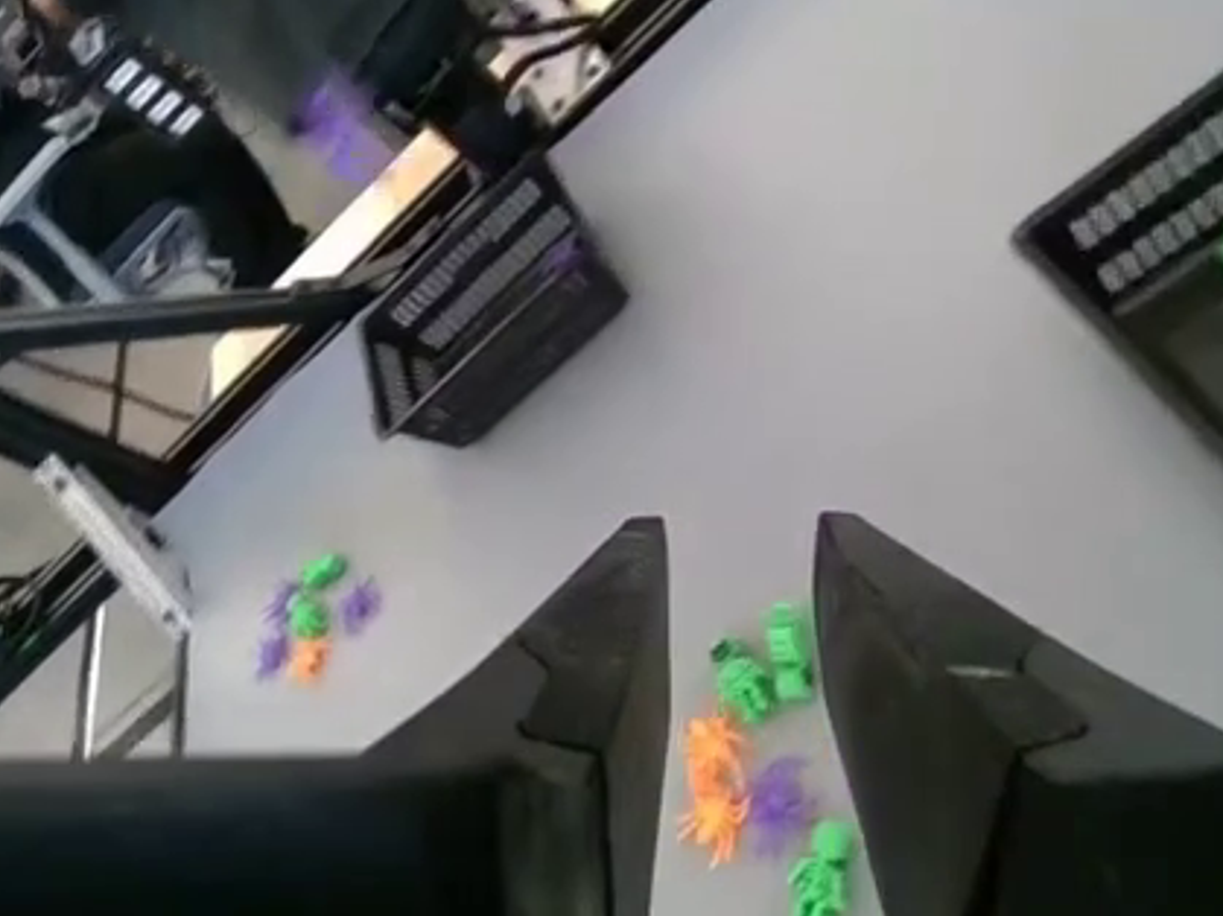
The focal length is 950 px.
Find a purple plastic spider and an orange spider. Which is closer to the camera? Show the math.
Purple plastic spider: pixel (357, 608), depth ≈ 52.7 cm
Orange spider: pixel (716, 742), depth ≈ 35.4 cm
Comparison: 35.4 < 52.7
Closer to the camera: orange spider
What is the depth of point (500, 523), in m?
0.485
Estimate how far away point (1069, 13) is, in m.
0.412
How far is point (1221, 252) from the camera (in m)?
0.312
